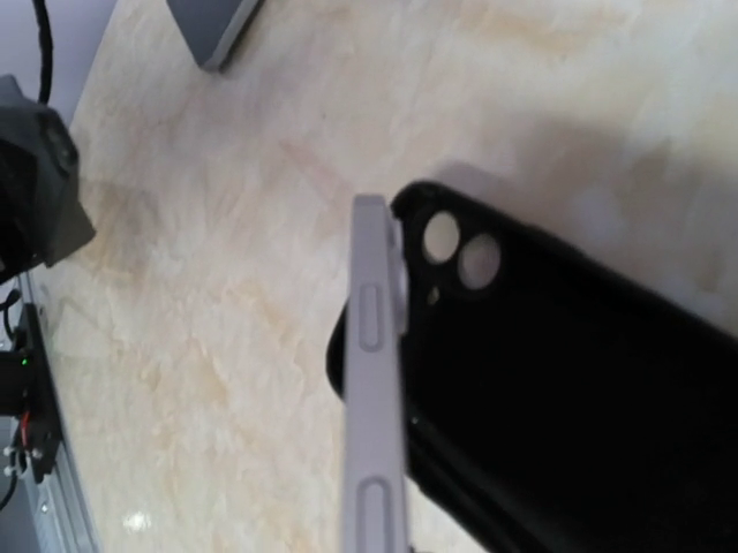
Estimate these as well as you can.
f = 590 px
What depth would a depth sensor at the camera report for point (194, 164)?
0.323m
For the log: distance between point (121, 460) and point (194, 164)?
0.187m
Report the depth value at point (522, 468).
0.144m
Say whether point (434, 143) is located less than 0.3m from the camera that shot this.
yes
